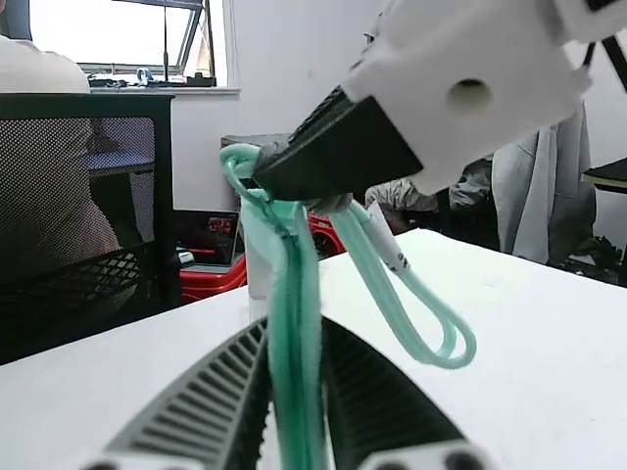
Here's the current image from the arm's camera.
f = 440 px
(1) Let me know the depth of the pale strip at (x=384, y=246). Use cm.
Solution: Estimated at 21.7 centimeters.
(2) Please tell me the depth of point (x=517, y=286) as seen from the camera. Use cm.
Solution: It's roughly 57.2 centimeters from the lens.
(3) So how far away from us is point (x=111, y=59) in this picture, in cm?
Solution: Close to 194.0 centimeters.
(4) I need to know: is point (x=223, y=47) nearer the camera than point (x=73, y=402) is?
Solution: no
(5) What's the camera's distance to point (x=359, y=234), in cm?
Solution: Roughly 20.2 centimeters from the viewpoint.
